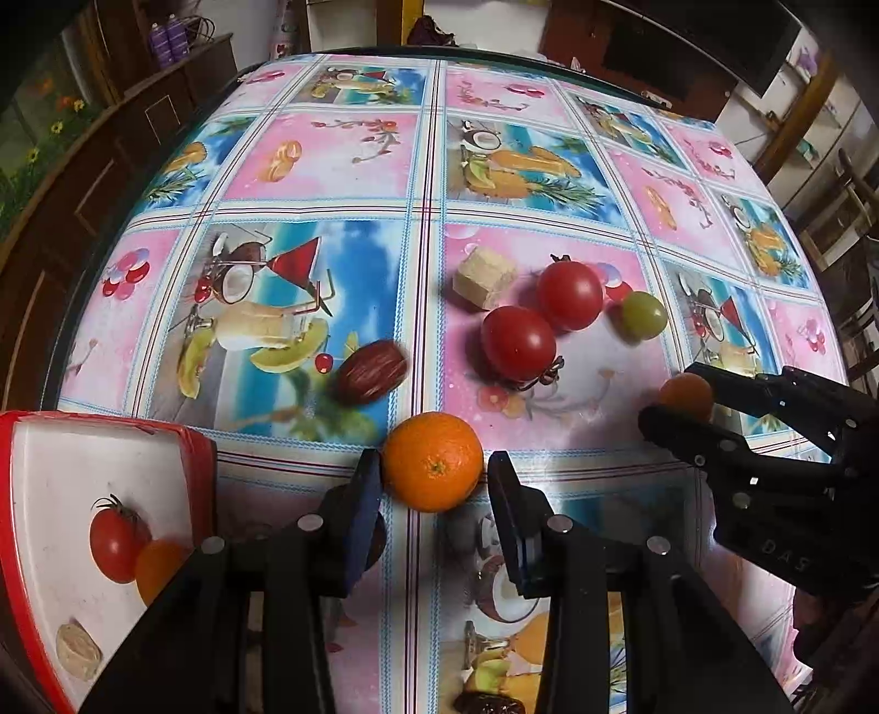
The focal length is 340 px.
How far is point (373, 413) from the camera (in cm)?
13.3
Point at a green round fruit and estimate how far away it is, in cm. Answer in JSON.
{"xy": [644, 314], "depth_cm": 14.1}
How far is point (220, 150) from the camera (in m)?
0.18
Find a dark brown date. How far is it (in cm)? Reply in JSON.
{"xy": [372, 372], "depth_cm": 12.4}
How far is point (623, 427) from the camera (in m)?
0.14
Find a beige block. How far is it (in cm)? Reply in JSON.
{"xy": [484, 278], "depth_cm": 13.4}
